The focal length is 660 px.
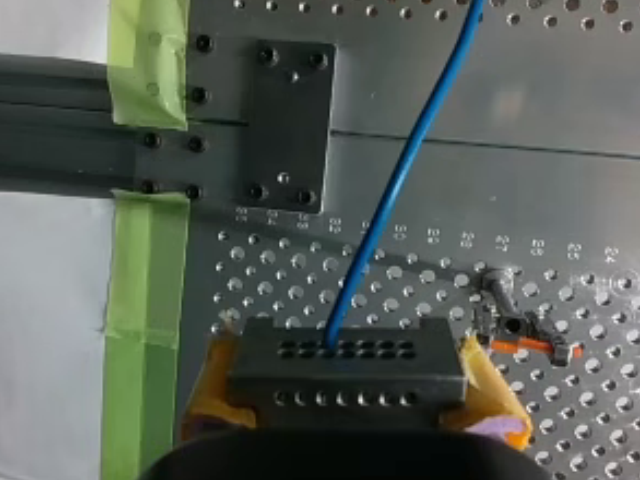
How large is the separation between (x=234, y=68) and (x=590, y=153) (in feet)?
0.704

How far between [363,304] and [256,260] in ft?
0.238

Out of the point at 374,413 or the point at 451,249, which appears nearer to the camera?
the point at 374,413

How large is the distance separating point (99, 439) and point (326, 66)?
287 millimetres

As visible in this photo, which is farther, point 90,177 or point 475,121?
point 90,177

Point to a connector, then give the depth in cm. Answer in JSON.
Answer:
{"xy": [309, 363], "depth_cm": 11.8}

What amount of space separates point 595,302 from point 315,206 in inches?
6.78

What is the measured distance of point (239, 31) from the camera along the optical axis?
1.326 feet

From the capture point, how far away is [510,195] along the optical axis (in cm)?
38.0

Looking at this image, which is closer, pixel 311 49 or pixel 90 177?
pixel 311 49

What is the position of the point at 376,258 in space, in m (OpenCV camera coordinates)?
(0.035, 0.011, 0.398)

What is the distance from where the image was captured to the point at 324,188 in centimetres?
40.1

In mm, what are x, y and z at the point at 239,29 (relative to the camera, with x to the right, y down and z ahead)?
(-48, -127, 404)

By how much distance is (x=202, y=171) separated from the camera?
415 mm

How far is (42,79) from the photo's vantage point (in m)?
0.438

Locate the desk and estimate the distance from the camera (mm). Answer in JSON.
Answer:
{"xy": [636, 204], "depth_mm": 366}

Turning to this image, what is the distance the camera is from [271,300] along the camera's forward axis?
41.3 centimetres

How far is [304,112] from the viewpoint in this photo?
1.301 ft

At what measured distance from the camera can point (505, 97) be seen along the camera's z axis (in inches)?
14.82
